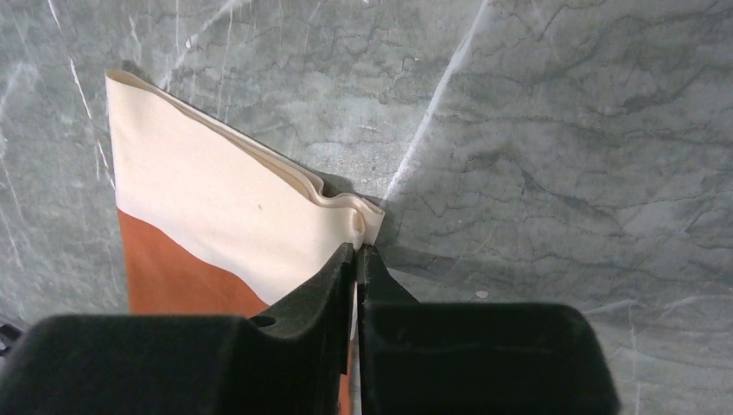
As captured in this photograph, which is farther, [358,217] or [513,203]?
[358,217]

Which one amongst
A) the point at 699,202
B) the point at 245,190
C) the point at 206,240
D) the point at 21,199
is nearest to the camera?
the point at 699,202

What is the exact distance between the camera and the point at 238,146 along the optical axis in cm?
15.6

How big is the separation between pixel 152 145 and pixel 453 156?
0.143 metres

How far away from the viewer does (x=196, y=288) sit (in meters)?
0.210

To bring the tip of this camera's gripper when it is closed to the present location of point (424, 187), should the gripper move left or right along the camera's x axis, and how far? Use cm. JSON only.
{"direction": "right", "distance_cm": 2.3}

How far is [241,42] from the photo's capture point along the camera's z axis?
0.136 m

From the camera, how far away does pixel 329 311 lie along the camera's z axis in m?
0.086

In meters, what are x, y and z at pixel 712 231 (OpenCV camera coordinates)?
(0.090, 0.007, 0.098)

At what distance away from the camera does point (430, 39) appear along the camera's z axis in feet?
0.354

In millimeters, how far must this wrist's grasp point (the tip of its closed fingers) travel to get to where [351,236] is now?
7

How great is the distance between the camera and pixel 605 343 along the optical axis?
0.125 meters

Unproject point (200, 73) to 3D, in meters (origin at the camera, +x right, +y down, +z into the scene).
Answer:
(-0.070, -0.053, 0.151)

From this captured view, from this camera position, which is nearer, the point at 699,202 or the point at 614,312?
the point at 699,202

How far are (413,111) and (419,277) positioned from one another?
6.4 centimetres

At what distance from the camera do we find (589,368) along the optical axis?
31 millimetres

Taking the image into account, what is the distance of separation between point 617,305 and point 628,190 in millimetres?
39

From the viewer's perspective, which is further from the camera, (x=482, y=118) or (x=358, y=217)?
(x=358, y=217)

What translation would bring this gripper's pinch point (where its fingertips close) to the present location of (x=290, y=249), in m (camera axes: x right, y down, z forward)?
(-0.031, 0.001, 0.016)

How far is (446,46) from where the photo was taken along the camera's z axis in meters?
0.107

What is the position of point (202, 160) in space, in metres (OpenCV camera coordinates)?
(-0.077, -0.020, 0.168)

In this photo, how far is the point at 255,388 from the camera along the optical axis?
0.128 feet

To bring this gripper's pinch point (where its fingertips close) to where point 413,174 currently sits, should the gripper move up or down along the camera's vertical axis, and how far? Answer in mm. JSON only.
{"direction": "up", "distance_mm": 29}

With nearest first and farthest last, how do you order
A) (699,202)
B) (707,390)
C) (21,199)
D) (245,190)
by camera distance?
(699,202), (707,390), (245,190), (21,199)

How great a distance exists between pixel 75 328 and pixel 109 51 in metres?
0.183

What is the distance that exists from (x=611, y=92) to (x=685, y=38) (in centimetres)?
1.7

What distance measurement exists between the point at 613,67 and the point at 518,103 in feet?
0.077
